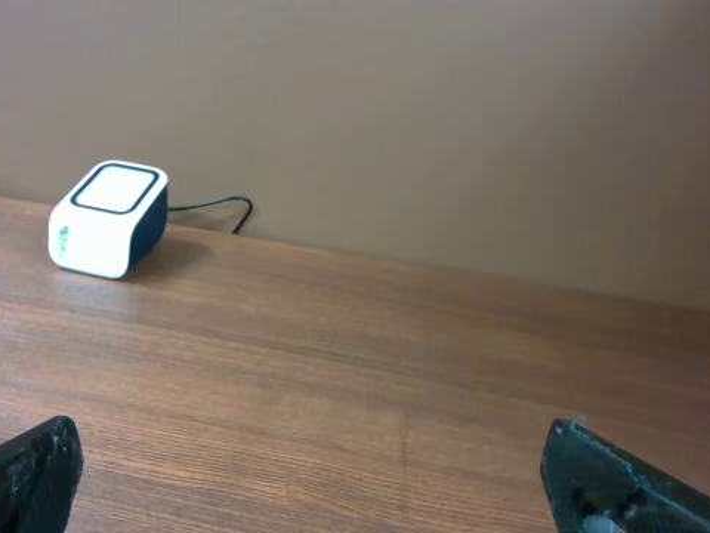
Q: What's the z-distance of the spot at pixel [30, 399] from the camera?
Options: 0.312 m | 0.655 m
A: 0.312 m
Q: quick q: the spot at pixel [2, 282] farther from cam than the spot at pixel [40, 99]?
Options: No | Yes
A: No
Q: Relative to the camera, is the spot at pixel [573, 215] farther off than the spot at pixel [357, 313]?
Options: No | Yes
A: Yes
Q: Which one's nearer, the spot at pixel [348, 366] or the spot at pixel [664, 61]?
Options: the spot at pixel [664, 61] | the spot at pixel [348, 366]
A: the spot at pixel [348, 366]
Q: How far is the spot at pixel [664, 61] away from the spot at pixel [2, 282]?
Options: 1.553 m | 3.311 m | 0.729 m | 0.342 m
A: 0.729 m
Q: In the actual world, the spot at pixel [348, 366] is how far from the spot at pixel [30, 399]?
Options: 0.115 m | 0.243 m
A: 0.243 m
